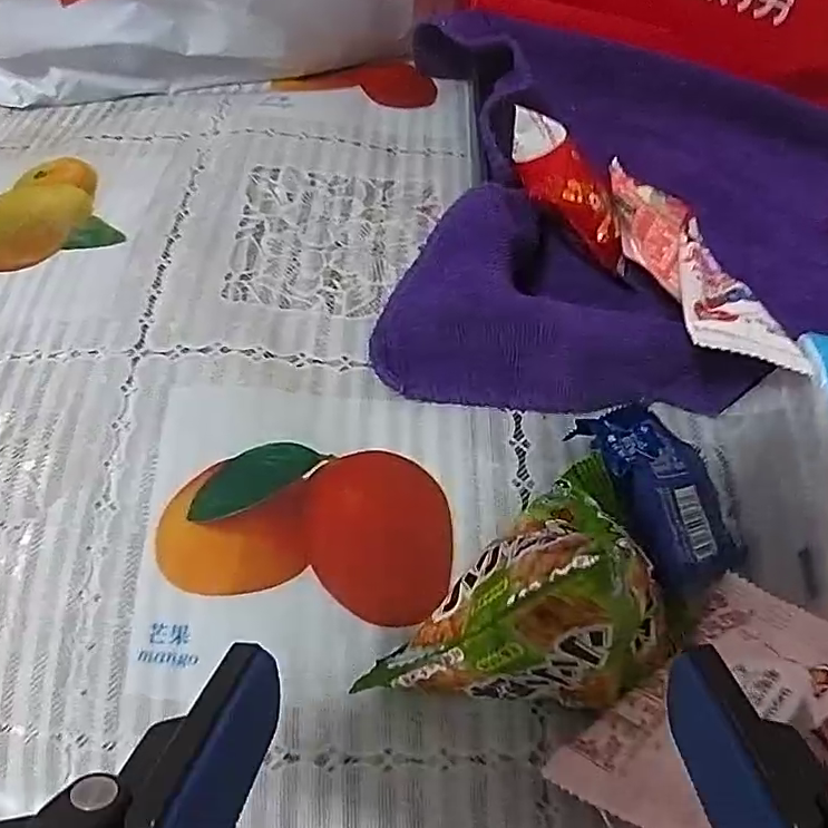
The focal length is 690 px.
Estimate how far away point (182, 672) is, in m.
0.159
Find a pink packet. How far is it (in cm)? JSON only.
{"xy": [797, 668], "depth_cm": 14.9}
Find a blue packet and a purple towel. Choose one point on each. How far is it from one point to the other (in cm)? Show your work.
Blue packet: at (666, 492), depth: about 18.0 cm
Purple towel: at (499, 315), depth: about 18.8 cm
Gap across the image: about 6.6 cm
Depth gap = 18.8 - 18.0 = 0.8 cm
Straight-line distance = sqrt(gap across the image^2 + depth gap^2) = sqrt(6.6^2 + 0.8^2) = 6.6 cm
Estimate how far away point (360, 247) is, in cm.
23.8
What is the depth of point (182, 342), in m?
0.204
